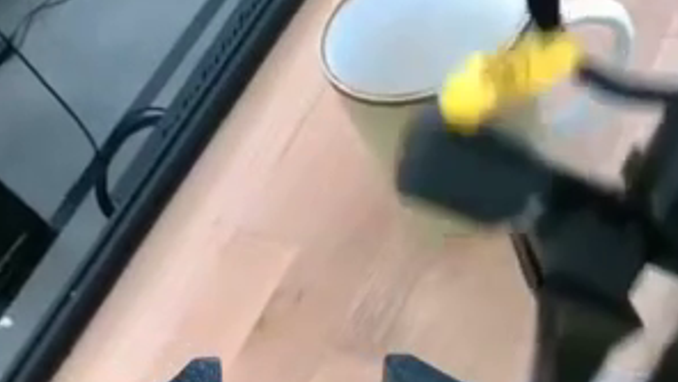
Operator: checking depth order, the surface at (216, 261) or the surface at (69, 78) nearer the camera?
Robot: the surface at (216, 261)
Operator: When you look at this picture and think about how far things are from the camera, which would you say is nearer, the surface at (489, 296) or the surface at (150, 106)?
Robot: the surface at (489, 296)
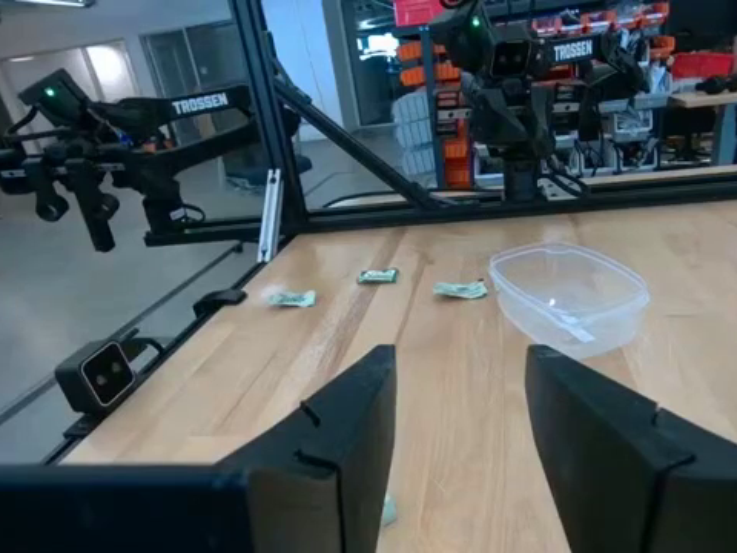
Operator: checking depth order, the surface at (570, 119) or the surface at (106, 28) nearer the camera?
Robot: the surface at (570, 119)
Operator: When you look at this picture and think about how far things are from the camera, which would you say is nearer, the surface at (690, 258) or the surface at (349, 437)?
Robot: the surface at (349, 437)
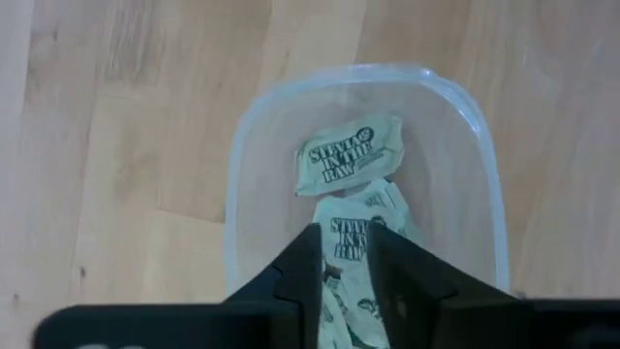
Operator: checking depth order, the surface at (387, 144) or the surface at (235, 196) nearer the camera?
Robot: the surface at (387, 144)
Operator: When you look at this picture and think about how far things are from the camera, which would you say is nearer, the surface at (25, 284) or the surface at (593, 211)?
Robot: the surface at (593, 211)
